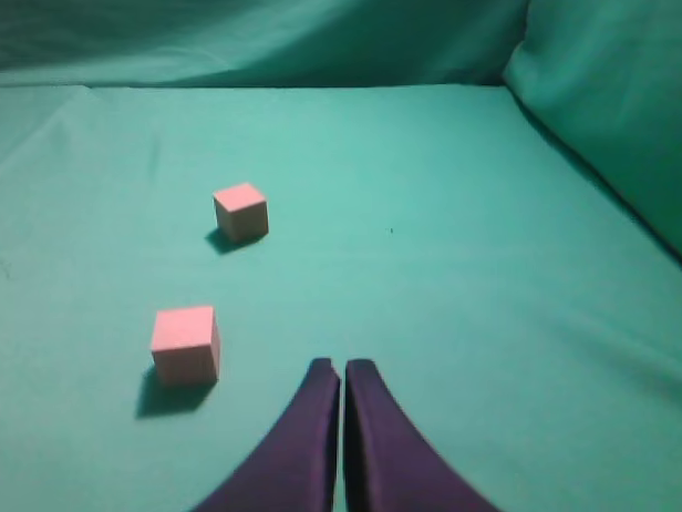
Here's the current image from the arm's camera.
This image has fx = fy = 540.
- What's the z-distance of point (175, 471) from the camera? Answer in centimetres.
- Roughly 25.4 cm.
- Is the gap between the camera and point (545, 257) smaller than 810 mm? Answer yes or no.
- Yes
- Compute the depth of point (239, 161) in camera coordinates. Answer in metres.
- Point (239, 161) sits about 0.456 m away.
